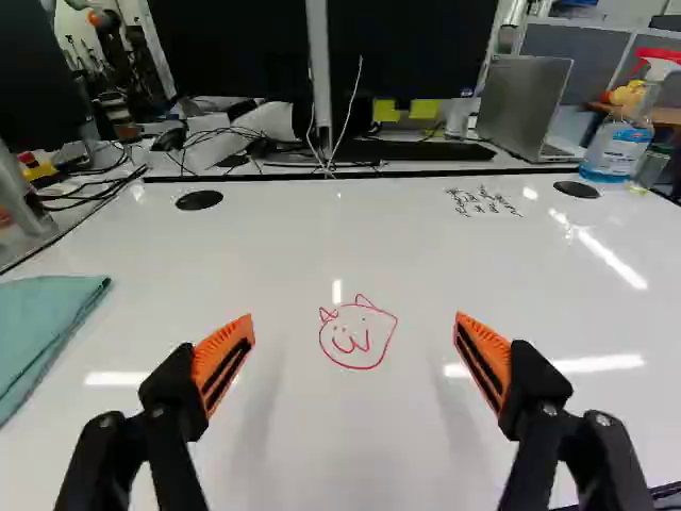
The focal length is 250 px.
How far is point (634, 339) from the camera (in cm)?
27.2
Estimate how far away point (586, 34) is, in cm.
176.5
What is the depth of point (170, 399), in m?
0.108
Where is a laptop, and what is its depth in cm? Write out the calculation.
Position in the image: (526, 105)
Edge pixels: (523, 56), (526, 160)
Span in the image = sqrt((526 - 523)^2 + (160 - 56)^2) = 104 px
True span ≈ 26.8 cm
Depth = focal length * true span / span in the image = 250 * 26.8 / 104 = 64.4 cm
